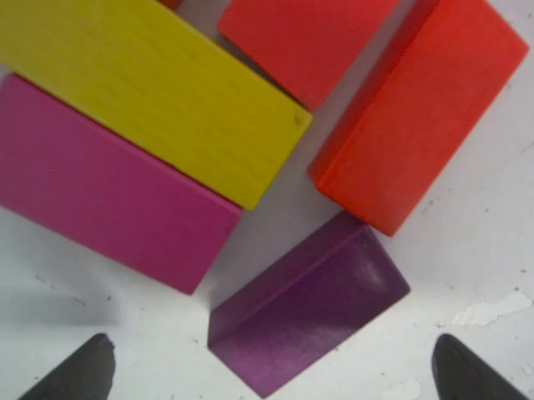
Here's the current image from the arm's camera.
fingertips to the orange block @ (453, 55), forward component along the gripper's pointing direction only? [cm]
2.0cm
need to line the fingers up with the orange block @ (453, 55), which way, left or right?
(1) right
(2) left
1
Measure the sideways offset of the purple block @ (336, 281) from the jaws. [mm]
right: 17mm
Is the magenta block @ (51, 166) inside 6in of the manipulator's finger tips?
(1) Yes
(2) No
1
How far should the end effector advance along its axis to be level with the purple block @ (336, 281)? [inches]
0.3in
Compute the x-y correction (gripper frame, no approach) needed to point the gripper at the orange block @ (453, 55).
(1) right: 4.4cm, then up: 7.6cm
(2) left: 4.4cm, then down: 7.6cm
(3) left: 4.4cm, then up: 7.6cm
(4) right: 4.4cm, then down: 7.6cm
1
